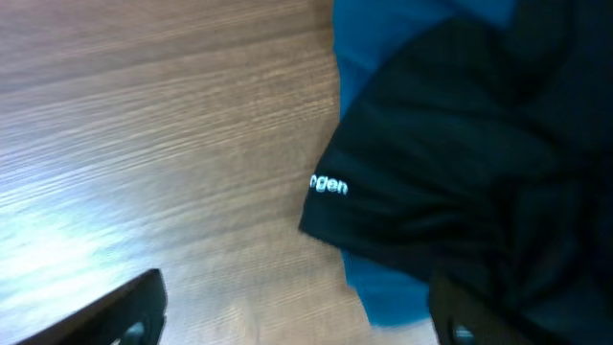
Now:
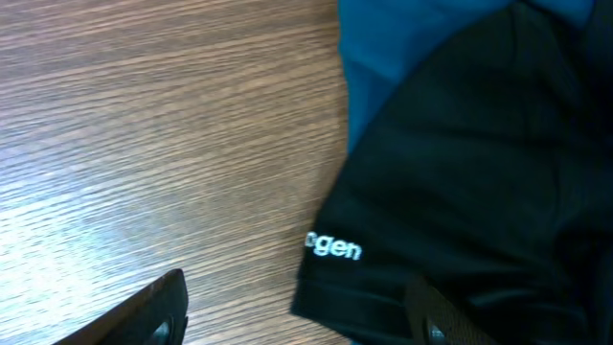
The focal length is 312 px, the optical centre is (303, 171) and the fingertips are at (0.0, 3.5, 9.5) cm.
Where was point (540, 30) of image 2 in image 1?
[472, 36]
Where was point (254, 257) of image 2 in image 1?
[274, 194]
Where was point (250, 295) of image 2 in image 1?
[271, 221]
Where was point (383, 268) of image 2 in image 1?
[363, 200]
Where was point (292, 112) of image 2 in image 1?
[301, 93]
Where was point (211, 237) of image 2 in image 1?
[243, 180]
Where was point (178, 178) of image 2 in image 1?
[221, 139]
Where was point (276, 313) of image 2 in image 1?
[289, 233]
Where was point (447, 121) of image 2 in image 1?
[412, 99]
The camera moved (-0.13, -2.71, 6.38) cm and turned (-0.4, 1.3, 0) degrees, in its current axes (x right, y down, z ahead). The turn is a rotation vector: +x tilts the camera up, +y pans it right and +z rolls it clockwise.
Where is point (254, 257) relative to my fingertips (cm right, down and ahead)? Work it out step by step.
Same point in image 1: (274, 194)
Lens distortion: small
With the camera's turn undone = (274, 194) rotated by (0.4, -1.3, 0) degrees = (267, 192)
Parallax in y = 192 - 257 = -65 px
Pixels from centre = 192 - 171 = 21 px
Depth = (focal length * move down - pixels from centre * move ahead) / parallax = (312 * (-2.71) - 21 * 6.38) / (-65) = (-845.52 - 133.98) / (-65) = -979.5 / (-65) = 15.1 cm
Right of the camera = (x - centre x) * depth / focal length = (254 - 303) * 15.1 / 312 = -2.4 cm
Down from the camera = (y - centre y) * depth / focal length = (257 - 171) * 15.1 / 312 = 4.2 cm
From the fingertips = (right, down, depth) - fingertips = (-2.4, 4.2, 15.1) - (0.0, 3.5, 9.5) = (-2.4, 0.7, 5.6) cm
Would the fingertips close on that exact spot? no
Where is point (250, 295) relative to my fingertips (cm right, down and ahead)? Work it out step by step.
Same point in image 1: (271, 221)
Lens distortion: small
With the camera's turn undone = (271, 221) rotated by (0.4, -1.3, 0) degrees = (264, 219)
Parallax in y = 219 - 295 = -76 px
Pixels from centre = 219 - 171 = 48 px
Depth = (focal length * move down - pixels from centre * move ahead) / parallax = (312 * (-2.71) - 48 * 6.38) / (-76) = (-845.52 - 306.24) / (-76) = -1151.76 / (-76) = 15.2 cm
Right of the camera = (x - centre x) * depth / focal length = (250 - 303) * 15.2 / 312 = -2.6 cm
Down from the camera = (y - centre y) * depth / focal length = (295 - 171) * 15.2 / 312 = 6.0 cm
From the fingertips = (right, down, depth) - fingertips = (-2.6, 6.0, 15.2) - (0.0, 3.5, 9.5) = (-2.6, 2.5, 5.7) cm
Would the fingertips close on that exact spot? no
